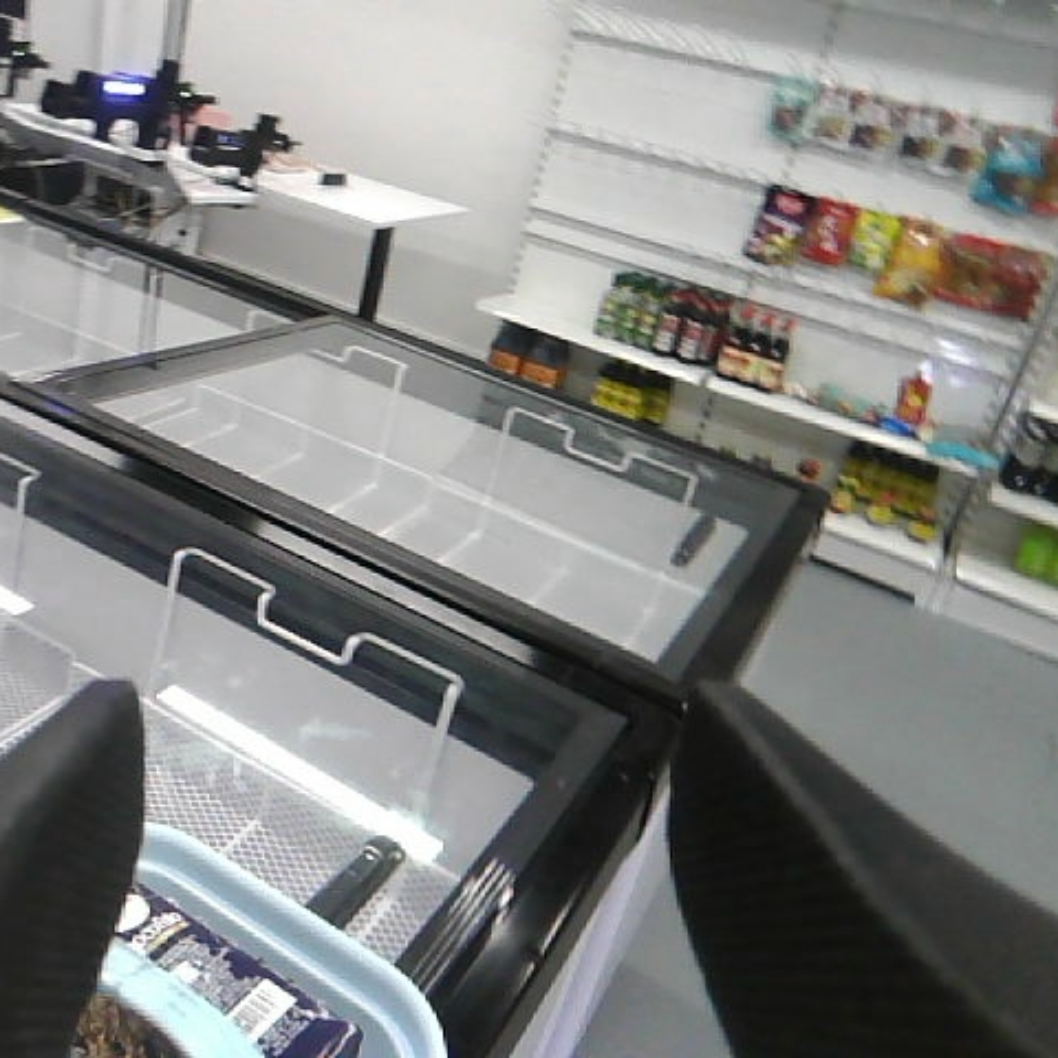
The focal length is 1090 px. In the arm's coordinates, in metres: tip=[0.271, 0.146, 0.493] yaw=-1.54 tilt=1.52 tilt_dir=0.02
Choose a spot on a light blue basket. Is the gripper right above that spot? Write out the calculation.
Light blue basket: pixel (364, 990)
Going straight down, the gripper lands: below the image
Error right in the image ≈ 0.048 m
Error up in the image ≈ 0.216 m
Image right, in the arm's axes = (cos(yaw), sin(yaw)) = (cos(-1.54), sin(-1.54)) = (0.031, -1.000)
Image up, in the arm's axes = (-sin(yaw), cos(yaw)) = (1.000, 0.031)
Move = error right · image right + error up · image up = 0.048 · (0.031, -1.000) + 0.216 · (1.000, 0.031) = (0.217, -0.041) m
New position = tip + move = (0.271, 0.146) + (0.217, -0.041) = (0.488, 0.105) m
Distance to move = √(0.217² + (-0.041)²) = 0.221 m
Lined up (within 0.02 m)? 0.221 ≥ 0.02, so no
